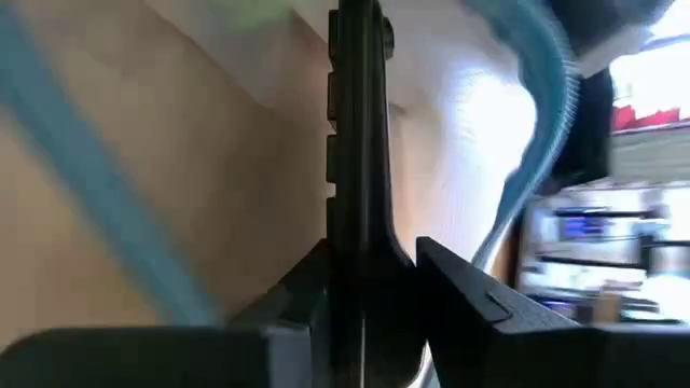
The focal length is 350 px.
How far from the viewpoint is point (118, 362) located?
35 mm

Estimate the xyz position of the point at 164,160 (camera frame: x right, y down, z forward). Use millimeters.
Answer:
(-68, -13, 131)

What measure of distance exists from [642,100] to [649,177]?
2.264 feet

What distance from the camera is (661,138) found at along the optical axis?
3034mm

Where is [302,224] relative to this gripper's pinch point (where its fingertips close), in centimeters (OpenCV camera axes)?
(-3.2, -0.3, 7.3)

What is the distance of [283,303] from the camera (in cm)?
6.5

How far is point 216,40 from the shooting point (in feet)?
0.484

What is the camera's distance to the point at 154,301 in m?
0.128

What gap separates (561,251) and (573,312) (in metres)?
0.791

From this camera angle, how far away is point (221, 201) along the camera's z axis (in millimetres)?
148

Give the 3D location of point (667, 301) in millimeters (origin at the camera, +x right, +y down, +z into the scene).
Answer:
(2520, 825, 2697)

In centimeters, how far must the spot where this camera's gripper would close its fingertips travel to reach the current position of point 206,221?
7.5

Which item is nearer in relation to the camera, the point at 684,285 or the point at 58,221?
the point at 58,221

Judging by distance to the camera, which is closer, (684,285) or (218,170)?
(218,170)

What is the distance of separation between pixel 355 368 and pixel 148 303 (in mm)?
86

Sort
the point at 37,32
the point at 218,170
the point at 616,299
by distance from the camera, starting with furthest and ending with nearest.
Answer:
the point at 616,299 > the point at 218,170 > the point at 37,32

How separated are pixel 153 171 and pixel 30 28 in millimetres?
53

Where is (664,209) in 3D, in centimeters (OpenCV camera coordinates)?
(275.0, 12.2, 296.8)

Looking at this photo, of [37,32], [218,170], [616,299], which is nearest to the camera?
[37,32]

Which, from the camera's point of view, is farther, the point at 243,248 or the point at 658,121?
the point at 658,121

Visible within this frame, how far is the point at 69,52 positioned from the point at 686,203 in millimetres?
4054

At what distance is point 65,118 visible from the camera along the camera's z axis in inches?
4.29

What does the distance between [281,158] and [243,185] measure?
0.084 ft

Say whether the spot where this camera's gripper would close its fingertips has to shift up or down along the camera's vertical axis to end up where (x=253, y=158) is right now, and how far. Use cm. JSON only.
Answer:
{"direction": "up", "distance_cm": 3.5}

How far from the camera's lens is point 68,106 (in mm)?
110

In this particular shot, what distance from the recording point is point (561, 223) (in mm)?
3459

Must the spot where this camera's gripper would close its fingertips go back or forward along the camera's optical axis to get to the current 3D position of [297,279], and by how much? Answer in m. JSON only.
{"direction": "back", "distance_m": 0.034}
